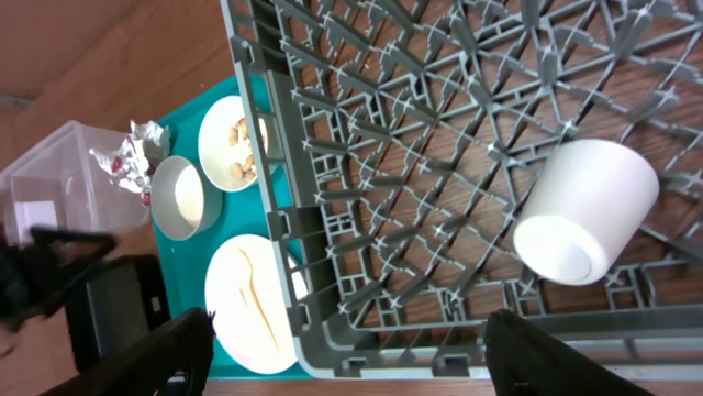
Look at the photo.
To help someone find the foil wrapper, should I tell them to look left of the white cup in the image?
yes
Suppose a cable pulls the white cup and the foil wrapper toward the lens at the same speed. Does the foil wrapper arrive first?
no
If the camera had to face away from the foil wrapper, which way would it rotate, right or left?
right
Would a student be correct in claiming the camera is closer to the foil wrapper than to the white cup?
no
